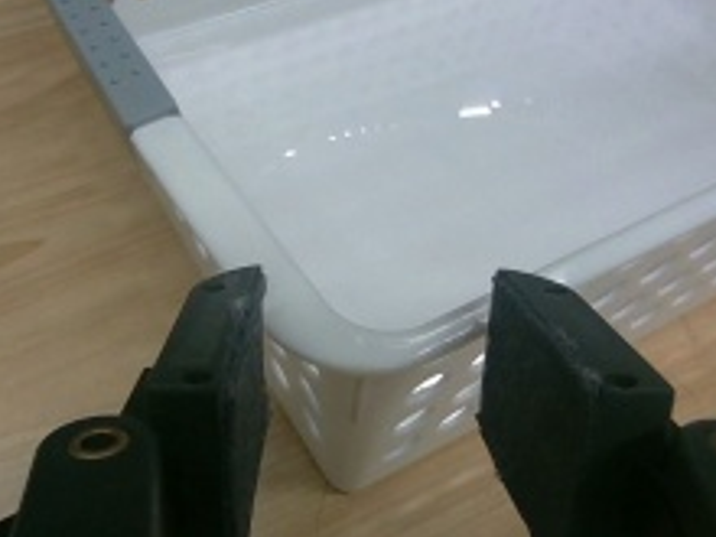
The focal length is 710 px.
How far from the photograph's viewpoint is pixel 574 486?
0.079 m

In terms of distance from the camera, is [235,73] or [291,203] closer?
[291,203]

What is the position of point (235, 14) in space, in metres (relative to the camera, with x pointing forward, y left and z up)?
(0.285, 0.049, 0.101)

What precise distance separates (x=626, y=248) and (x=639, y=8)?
0.675 ft

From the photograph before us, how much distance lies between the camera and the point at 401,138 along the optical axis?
0.248 metres

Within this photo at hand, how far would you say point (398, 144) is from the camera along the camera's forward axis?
247 mm

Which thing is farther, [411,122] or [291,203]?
[411,122]

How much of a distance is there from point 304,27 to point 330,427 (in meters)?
0.189

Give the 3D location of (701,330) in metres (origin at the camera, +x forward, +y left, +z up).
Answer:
(0.211, -0.100, -0.018)

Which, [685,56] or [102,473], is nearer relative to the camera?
[102,473]

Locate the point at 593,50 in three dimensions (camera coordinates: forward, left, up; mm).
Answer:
(287, -92, 85)

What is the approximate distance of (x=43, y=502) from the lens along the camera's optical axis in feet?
0.197

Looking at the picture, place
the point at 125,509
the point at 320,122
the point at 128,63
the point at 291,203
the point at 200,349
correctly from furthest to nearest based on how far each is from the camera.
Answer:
1. the point at 320,122
2. the point at 291,203
3. the point at 128,63
4. the point at 200,349
5. the point at 125,509

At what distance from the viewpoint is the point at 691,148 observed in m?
0.258

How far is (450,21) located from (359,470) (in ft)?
0.645

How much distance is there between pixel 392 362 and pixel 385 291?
3.93 inches

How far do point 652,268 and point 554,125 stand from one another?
11.0 centimetres

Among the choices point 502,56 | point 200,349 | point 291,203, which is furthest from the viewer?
point 502,56

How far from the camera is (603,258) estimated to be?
139 mm

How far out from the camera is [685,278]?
183 mm

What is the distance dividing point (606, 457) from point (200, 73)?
0.225 m

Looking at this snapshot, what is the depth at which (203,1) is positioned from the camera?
277mm

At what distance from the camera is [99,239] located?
215mm
